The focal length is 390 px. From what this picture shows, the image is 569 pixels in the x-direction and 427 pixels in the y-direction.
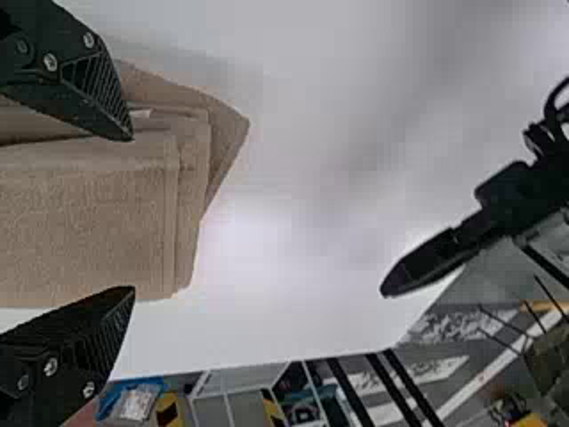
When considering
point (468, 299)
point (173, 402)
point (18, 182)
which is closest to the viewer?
point (18, 182)

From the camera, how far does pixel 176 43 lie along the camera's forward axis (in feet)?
0.908

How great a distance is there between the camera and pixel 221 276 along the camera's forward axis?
1.467 feet

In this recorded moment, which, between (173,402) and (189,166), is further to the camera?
(173,402)

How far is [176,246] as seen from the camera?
1.091 feet

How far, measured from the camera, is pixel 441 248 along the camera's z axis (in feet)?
1.234

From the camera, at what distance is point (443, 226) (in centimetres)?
57.5

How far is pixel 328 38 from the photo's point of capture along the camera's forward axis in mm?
321

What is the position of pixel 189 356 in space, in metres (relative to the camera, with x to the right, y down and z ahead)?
(-0.129, 0.194, 0.518)

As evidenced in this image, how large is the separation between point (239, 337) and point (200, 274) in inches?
6.12

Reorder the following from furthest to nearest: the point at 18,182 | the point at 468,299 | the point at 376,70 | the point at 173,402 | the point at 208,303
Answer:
the point at 468,299
the point at 173,402
the point at 208,303
the point at 376,70
the point at 18,182

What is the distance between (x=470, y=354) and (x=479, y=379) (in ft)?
3.908

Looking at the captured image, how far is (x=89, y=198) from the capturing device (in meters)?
0.279

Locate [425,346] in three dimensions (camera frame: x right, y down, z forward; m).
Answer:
(1.245, 1.169, 3.423)

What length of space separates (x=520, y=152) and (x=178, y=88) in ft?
1.562

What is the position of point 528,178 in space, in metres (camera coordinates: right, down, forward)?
(0.214, -0.030, 0.341)

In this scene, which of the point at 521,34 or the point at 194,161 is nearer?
the point at 194,161

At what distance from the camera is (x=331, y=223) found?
468 mm

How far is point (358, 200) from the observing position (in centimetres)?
46.1

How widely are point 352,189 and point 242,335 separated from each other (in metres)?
0.260

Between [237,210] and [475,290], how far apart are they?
3.158 meters

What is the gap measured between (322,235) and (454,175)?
19.4 cm

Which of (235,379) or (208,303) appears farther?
(235,379)
